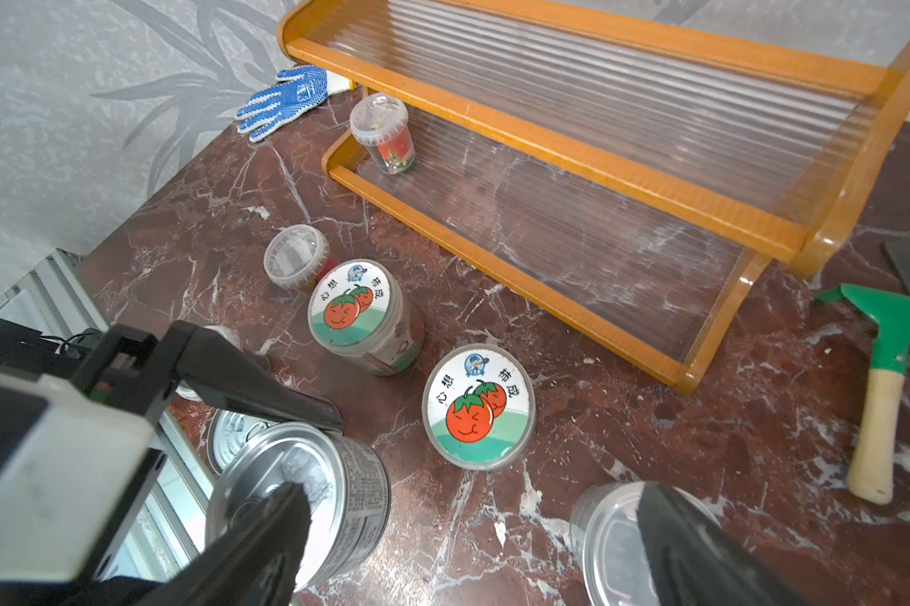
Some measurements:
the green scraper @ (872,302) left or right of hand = Right
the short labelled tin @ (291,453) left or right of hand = Left
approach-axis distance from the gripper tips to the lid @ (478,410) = 0.129 m
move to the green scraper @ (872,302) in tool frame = 0.311 m right, 0.037 m down, 0.182 m forward
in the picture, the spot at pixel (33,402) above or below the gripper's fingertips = Above
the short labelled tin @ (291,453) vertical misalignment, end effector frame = 0.065 m down
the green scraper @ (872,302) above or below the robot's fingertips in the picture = Above
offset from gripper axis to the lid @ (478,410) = 0.003 m right, 0.093 m down
